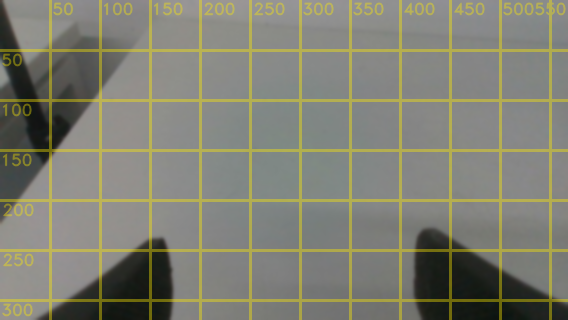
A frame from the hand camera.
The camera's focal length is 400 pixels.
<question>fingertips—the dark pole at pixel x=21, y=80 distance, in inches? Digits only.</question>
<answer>15.5</answer>
